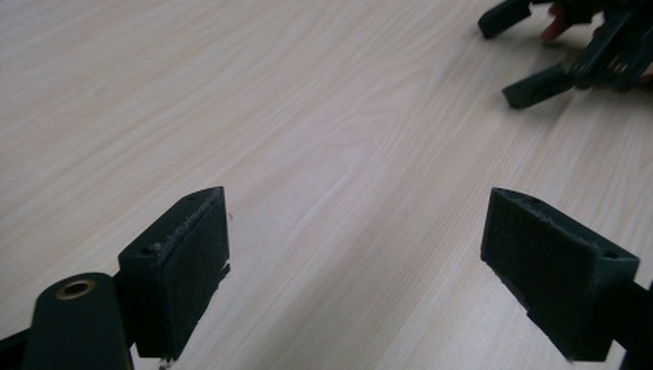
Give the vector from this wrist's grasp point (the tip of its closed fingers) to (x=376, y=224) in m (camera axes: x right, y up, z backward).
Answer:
(0.021, -0.017, -0.093)

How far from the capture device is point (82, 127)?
0.239m

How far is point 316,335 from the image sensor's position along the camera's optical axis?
172 millimetres

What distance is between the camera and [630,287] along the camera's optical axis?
6.4cm

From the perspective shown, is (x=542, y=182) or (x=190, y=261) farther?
(x=542, y=182)

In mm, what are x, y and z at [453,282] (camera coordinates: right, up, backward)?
(72, -55, -189)

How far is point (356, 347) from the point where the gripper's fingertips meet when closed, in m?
0.095

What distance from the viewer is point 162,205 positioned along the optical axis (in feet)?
0.683

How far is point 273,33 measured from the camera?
30.4 centimetres

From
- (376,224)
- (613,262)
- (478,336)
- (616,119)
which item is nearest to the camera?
(613,262)

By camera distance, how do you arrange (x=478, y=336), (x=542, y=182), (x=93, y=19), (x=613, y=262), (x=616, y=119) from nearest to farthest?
(x=613, y=262) < (x=478, y=336) < (x=542, y=182) < (x=616, y=119) < (x=93, y=19)

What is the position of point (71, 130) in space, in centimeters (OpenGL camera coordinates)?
(-18.3, 3.9, -23.7)

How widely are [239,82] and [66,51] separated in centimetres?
15.5

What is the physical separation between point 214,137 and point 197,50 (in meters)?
0.102

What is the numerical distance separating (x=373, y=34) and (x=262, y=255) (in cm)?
22.7

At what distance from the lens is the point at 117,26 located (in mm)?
302

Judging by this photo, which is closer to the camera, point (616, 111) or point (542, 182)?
point (542, 182)

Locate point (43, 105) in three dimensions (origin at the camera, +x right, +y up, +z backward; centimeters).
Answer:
(-21.2, 6.0, -24.9)

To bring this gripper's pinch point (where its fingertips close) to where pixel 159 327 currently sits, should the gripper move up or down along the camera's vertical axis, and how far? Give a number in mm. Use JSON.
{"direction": "down", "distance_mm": 21}

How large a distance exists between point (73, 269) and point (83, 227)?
26 mm

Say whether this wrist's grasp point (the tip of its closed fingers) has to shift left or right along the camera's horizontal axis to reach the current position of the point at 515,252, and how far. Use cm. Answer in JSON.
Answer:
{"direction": "right", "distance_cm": 3.9}

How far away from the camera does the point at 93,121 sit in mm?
243

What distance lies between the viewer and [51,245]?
19.2 centimetres

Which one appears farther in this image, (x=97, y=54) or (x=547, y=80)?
(x=97, y=54)

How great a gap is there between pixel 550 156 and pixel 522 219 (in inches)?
7.70

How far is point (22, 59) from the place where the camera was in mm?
275

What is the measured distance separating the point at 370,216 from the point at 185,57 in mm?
208
